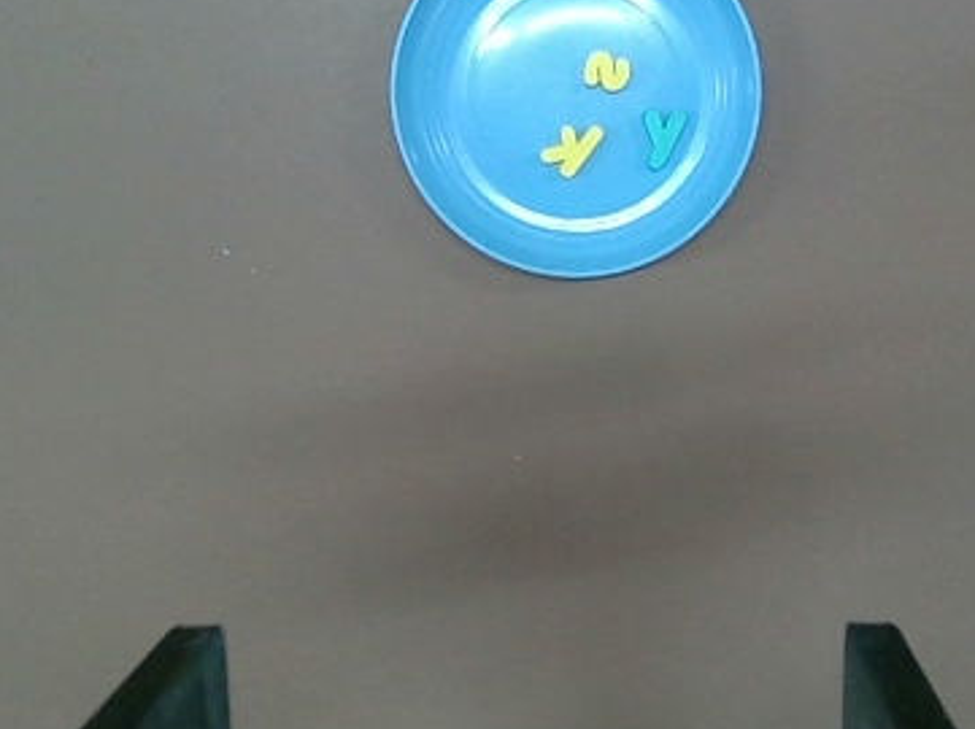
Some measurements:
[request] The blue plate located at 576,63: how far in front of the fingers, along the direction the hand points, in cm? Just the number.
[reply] 42
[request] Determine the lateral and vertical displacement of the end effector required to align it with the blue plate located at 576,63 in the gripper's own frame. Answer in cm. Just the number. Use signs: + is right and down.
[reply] [-1, -13]
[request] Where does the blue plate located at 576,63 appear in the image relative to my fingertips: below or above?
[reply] above
